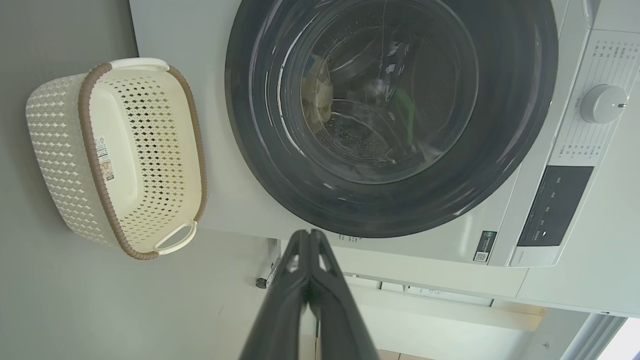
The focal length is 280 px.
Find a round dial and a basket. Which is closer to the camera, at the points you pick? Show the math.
Round dial: at (605, 99), depth: about 36.8 cm
Basket: at (112, 118), depth: about 47.7 cm
Compare the depths: 36.8 < 47.7
Answer: round dial
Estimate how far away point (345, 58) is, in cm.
46.2
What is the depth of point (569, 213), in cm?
44.9
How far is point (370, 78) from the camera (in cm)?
46.7
